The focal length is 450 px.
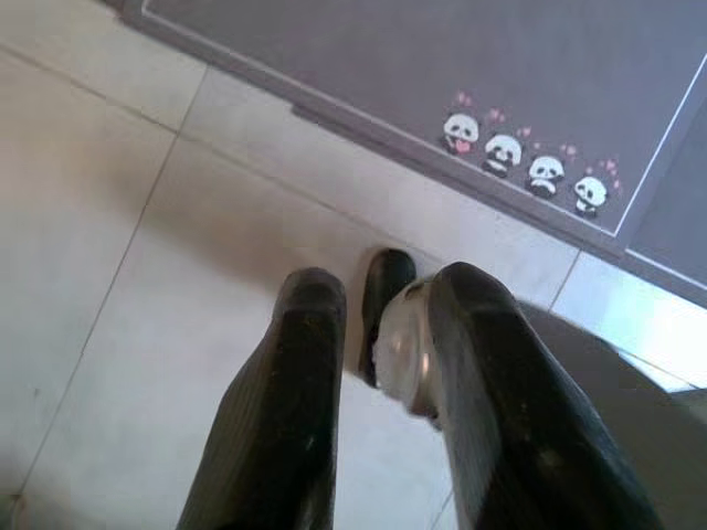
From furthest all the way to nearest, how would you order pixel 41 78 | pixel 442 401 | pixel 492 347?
pixel 41 78 > pixel 442 401 > pixel 492 347

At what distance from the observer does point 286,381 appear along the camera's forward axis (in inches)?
2.39

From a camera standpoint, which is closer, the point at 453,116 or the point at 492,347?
the point at 492,347

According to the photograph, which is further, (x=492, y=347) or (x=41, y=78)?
(x=41, y=78)

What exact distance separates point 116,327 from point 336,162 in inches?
14.85

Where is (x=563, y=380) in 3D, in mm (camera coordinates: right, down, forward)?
(30, 17, 65)

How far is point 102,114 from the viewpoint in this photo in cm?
58.5

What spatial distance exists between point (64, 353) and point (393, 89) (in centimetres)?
57.5

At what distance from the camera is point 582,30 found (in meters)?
0.565

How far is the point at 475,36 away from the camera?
567 millimetres

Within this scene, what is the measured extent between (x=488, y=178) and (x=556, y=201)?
96 millimetres

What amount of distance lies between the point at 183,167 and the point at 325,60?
0.231 meters

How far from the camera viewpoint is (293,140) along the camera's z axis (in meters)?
0.587

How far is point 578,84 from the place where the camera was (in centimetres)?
57.4

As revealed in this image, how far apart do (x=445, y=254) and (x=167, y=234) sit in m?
0.375

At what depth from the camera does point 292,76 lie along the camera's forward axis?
22.73 inches

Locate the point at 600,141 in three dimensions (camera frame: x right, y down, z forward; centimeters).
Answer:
(31.8, -16.0, 58.6)

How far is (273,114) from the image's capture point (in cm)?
58.4

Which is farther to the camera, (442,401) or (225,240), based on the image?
(225,240)

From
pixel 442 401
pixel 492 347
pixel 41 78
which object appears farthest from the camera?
pixel 41 78

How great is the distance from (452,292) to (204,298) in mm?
575

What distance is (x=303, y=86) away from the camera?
57.9 centimetres

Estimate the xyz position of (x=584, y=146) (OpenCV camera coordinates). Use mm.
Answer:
(298, -154, 587)
